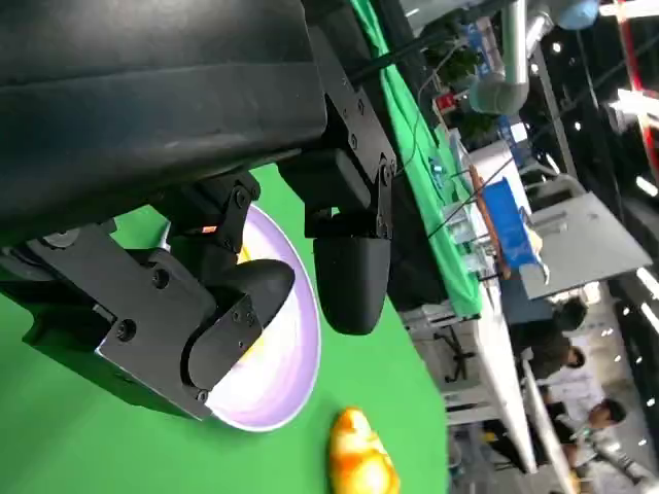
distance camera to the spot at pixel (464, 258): 102.7 cm
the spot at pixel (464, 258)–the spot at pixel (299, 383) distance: 76.3 cm
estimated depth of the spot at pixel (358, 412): 41.3 cm
